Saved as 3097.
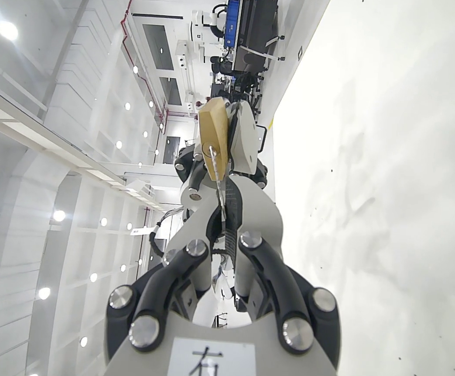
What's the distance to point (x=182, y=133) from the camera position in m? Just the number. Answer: 6.72
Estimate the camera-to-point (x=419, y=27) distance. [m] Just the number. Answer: 0.19
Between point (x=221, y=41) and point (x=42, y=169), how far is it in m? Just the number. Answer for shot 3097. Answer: 3.91
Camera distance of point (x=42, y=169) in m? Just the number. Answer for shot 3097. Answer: 3.29
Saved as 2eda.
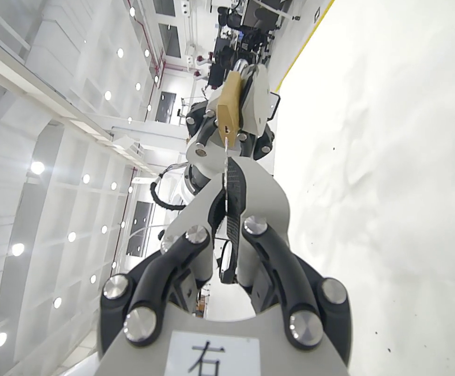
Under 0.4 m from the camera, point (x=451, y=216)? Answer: Yes
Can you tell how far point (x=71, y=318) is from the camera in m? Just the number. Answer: 5.04
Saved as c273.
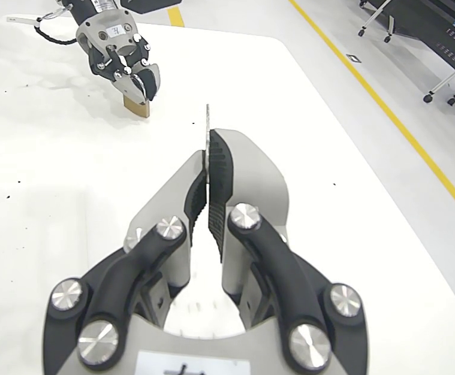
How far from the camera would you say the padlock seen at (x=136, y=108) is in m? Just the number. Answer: 0.40
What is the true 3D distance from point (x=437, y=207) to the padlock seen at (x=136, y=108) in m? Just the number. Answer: 1.89
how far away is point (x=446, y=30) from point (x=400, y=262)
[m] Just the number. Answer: 2.95
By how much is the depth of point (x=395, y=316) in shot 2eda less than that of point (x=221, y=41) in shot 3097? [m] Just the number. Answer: 3.58
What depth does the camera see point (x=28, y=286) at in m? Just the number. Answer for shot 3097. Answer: 3.03
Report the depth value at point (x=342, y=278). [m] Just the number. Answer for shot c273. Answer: 0.37
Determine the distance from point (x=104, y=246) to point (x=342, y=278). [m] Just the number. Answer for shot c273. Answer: 0.28
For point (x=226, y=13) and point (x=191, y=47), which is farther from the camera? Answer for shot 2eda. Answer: point (x=191, y=47)
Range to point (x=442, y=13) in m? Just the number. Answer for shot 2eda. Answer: 0.18
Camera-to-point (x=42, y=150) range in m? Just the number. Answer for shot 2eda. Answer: 3.78
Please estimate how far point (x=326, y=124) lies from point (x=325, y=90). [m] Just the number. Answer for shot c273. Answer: 1.79
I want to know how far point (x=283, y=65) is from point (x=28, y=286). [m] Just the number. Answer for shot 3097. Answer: 5.32
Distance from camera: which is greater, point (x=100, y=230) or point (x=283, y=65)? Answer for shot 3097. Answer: point (x=100, y=230)
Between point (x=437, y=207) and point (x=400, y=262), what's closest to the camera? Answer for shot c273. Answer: point (x=400, y=262)
